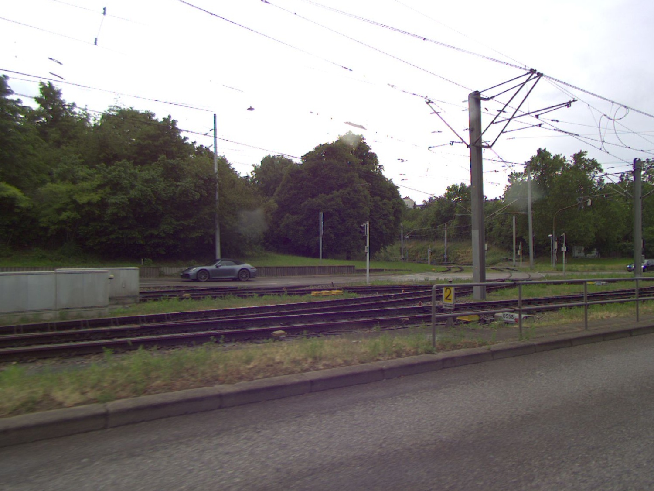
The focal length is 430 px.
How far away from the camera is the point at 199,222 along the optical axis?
29608 mm

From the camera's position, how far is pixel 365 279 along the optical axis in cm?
2284

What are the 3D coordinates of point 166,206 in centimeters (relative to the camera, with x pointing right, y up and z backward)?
(-1065, 248, -2825)

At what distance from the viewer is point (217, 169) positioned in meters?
31.5

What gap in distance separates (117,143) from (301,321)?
3664cm

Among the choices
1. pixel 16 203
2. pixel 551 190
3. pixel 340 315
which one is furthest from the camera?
pixel 551 190

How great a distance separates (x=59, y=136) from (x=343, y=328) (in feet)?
133

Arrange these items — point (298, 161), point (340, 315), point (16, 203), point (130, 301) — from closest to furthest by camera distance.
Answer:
point (340, 315) → point (130, 301) → point (16, 203) → point (298, 161)

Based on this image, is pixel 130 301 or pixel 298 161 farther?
pixel 298 161

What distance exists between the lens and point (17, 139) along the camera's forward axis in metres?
31.7

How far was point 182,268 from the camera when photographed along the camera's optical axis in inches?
1120

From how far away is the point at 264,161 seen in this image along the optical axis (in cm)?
5794

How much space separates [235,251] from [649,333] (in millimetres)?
29021

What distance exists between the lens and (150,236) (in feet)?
89.6

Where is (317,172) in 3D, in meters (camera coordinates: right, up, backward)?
(-1.05, 7.16, -44.02)

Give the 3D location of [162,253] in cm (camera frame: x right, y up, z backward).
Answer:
(-1147, -51, -2963)

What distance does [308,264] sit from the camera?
3174cm

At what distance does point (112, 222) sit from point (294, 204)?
66.5 ft

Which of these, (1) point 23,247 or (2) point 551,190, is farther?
(2) point 551,190

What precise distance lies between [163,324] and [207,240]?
24487 millimetres

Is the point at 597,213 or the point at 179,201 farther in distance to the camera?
the point at 597,213

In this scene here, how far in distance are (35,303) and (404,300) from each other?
1051 cm

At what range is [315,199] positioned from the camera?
40516 mm
